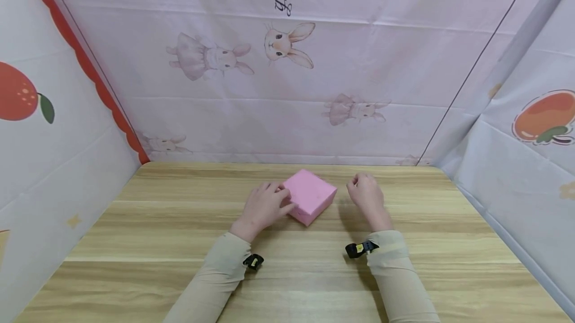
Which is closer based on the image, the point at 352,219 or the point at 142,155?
the point at 352,219

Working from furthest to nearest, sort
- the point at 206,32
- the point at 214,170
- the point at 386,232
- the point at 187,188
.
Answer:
1. the point at 214,170
2. the point at 187,188
3. the point at 206,32
4. the point at 386,232

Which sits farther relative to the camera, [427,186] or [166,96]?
[427,186]

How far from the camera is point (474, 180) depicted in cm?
62.4

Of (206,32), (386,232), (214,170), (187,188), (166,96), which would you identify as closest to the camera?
(386,232)

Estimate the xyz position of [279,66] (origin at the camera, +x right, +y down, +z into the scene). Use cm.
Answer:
(-3.0, -25.9, 52.8)

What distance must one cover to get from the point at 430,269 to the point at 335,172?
0.362 m

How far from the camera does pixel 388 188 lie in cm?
67.1

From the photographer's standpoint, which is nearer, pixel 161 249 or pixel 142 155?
pixel 161 249

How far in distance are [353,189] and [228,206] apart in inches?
13.05

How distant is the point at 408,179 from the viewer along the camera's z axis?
0.705 metres

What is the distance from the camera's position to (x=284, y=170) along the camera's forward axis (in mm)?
724

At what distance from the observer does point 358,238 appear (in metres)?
0.520

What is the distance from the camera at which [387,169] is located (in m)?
0.738

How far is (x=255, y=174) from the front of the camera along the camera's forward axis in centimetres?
69.0

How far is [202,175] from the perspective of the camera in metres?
0.669

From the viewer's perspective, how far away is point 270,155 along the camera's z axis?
718mm

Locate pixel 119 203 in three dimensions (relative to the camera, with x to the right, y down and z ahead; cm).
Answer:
(-45.8, 12.3, 57.4)

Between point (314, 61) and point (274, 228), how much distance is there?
46.3cm

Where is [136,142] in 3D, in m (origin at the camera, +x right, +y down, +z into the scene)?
(-0.479, -0.066, 0.665)

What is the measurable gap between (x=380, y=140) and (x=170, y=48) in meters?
0.632

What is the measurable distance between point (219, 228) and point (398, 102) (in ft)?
2.006

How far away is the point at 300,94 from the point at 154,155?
20.35 inches
